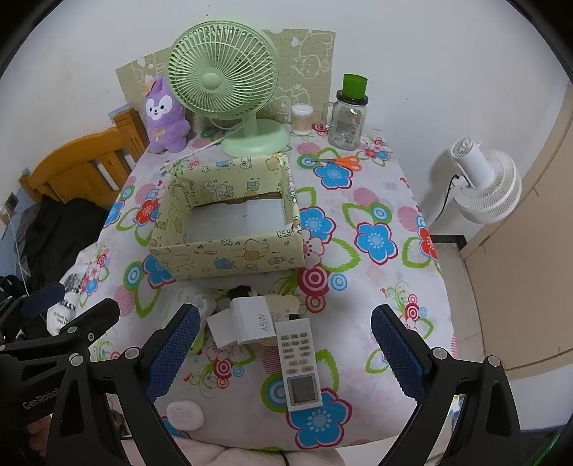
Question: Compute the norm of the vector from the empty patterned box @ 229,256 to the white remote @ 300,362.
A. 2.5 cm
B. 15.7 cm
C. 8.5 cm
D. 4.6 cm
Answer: B

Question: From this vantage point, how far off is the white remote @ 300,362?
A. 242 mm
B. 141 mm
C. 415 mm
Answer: A

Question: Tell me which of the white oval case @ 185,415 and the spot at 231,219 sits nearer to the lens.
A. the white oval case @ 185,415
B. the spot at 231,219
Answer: A

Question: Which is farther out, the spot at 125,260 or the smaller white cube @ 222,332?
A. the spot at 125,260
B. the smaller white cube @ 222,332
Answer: A

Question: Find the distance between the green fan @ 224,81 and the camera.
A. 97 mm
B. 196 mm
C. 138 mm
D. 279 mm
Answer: D

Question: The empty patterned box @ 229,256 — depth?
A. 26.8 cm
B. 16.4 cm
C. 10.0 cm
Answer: A

